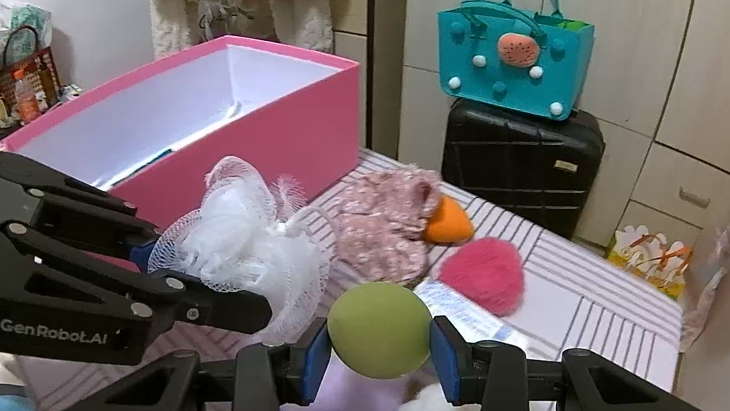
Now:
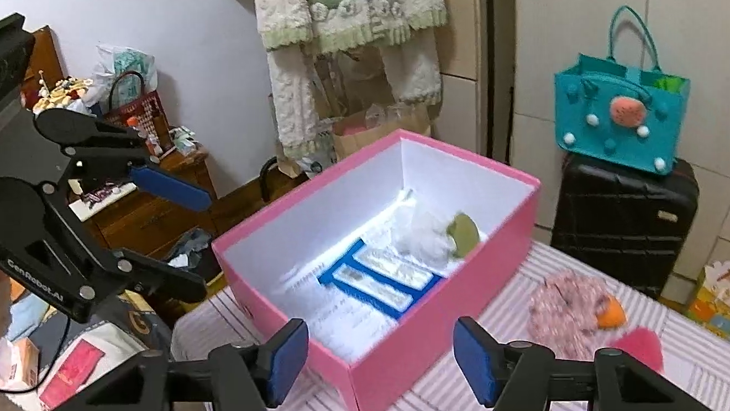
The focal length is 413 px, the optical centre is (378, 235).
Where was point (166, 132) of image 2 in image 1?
[52, 87]
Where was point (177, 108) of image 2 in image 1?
[70, 67]
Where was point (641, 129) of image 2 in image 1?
[534, 70]
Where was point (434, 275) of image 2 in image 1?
hidden
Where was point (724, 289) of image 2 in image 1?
[637, 253]
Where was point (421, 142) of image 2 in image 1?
[245, 45]
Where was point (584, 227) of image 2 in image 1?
[472, 179]
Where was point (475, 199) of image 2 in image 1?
hidden
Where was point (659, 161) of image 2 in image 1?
[555, 106]
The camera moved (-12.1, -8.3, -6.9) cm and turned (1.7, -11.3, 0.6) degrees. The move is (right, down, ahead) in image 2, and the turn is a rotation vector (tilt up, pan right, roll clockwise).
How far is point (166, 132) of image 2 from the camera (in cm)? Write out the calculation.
In image 1: (52, 87)
Lens distortion: too large to triangulate
Depth ≈ 112.6 cm
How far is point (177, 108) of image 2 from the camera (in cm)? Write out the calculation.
In image 1: (70, 67)
Lens distortion: too large to triangulate
Depth ≈ 136.0 cm
